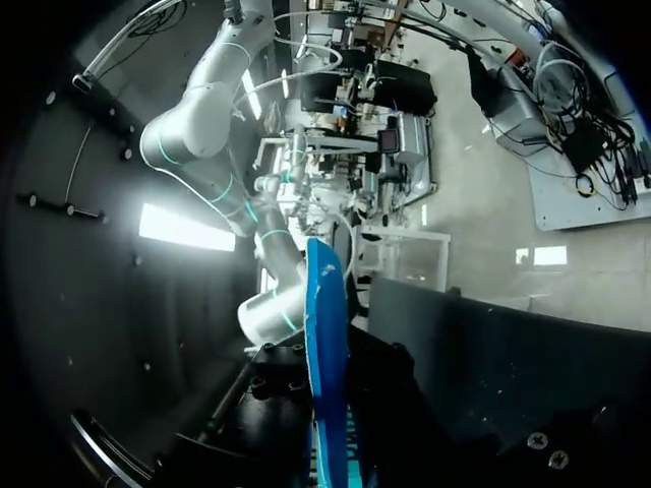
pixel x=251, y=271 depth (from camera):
4.30 metres
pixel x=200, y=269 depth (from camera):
2.98 metres
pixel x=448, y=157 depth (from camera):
1.35 metres
